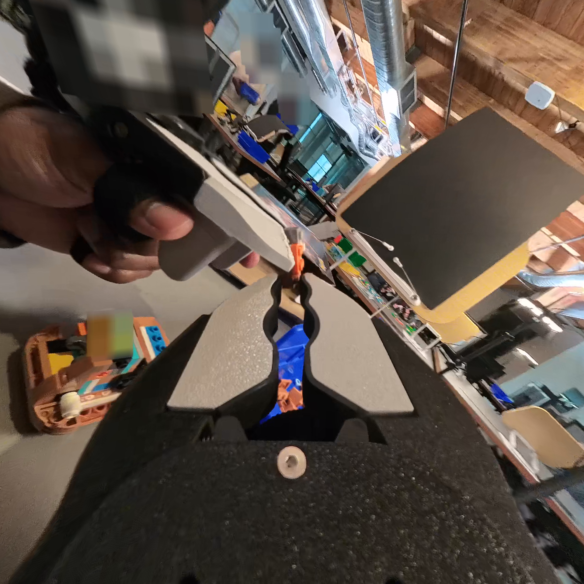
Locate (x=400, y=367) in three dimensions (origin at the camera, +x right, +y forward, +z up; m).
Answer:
(0.034, 0.076, -0.023)

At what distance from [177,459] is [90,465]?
0.065ft

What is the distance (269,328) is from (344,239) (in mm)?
2180

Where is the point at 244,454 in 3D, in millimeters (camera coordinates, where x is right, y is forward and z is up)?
(-10, 51, -34)

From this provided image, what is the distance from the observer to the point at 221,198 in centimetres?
10.8

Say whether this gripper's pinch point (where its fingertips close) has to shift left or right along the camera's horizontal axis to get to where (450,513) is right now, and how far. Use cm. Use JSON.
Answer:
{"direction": "right", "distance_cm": 2.9}

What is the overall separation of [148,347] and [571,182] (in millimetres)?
784

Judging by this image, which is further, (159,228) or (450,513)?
(159,228)

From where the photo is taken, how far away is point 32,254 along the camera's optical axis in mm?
191

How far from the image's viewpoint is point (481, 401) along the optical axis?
171.5 cm

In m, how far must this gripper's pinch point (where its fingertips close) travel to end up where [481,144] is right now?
0.651

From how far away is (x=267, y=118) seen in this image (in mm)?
2717

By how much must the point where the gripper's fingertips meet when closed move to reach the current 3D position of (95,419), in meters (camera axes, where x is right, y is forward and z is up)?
(-0.116, 0.000, -0.084)

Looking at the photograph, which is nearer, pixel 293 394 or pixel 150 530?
pixel 150 530

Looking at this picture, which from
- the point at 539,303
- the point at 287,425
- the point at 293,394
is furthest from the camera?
the point at 539,303

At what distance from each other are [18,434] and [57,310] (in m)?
0.084

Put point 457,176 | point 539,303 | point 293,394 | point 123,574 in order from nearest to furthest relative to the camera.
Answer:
1. point 123,574
2. point 293,394
3. point 457,176
4. point 539,303

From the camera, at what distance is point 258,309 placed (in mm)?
98

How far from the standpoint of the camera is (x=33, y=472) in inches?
4.75

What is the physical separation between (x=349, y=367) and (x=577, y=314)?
623.5 cm

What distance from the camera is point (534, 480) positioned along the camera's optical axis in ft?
4.136

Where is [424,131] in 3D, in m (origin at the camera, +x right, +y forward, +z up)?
(2.613, 4.823, 3.152)

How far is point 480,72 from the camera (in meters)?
3.345

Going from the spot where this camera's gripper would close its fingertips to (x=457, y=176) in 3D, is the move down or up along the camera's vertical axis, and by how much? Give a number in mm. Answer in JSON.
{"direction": "up", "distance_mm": 238}

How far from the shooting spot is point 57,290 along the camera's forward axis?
0.186 m

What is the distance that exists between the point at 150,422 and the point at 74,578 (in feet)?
0.084

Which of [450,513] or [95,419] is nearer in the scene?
[450,513]
